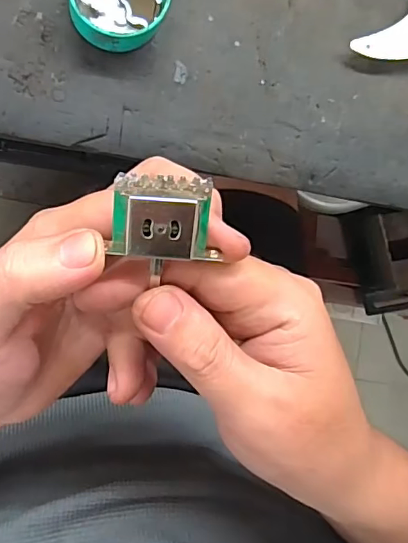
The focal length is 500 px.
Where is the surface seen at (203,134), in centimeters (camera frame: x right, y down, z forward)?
(-0.1, -8.9, 31.9)

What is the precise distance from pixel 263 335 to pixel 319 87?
202 millimetres

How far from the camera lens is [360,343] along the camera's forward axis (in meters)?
1.228

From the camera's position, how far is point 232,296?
202 millimetres

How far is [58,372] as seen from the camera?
0.828 ft

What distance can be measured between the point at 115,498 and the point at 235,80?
26.9 cm

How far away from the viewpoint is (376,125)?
34.9 centimetres

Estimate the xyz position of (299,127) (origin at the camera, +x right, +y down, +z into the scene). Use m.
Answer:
(0.062, -0.097, 0.334)

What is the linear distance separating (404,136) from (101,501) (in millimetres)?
304

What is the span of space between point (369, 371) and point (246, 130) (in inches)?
40.45

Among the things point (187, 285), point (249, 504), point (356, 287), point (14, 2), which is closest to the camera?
point (187, 285)

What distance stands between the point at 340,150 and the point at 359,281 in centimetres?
41.7

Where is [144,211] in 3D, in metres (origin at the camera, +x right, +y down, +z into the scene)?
(-0.021, -0.021, 0.172)

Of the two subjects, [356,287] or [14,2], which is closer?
[14,2]

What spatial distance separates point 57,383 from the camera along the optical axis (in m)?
0.255

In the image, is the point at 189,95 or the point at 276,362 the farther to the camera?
the point at 189,95

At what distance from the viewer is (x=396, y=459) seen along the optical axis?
26.6 centimetres

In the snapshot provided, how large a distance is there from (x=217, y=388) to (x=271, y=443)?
0.032 meters

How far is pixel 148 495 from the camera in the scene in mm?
311

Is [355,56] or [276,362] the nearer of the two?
[276,362]

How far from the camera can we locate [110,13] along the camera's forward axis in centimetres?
29.0

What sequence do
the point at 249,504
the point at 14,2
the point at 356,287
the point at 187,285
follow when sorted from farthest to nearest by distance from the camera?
the point at 356,287
the point at 249,504
the point at 14,2
the point at 187,285

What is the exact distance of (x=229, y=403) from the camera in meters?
0.198
